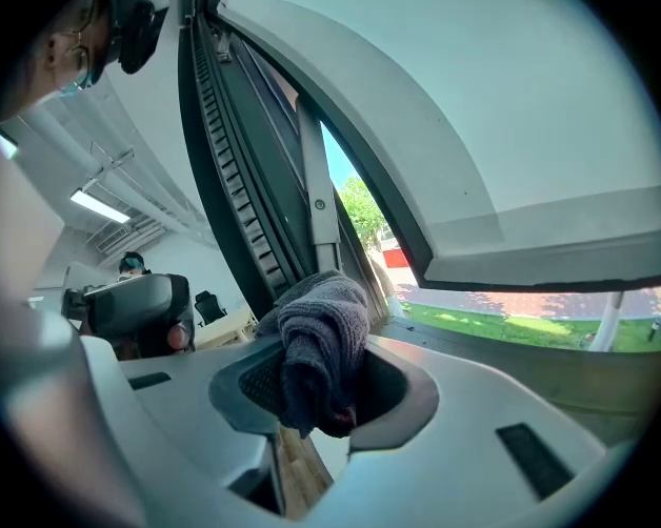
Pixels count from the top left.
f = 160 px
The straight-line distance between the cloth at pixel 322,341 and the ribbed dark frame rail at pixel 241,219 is 0.126 m.
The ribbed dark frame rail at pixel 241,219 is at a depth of 0.132 m.
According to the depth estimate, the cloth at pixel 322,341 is 0.077 m from the camera.
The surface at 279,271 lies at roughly 0.147 m from the camera.
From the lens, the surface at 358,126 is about 0.154 m away.
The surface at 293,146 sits 0.171 m from the camera.
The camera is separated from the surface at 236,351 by 0.070 m.
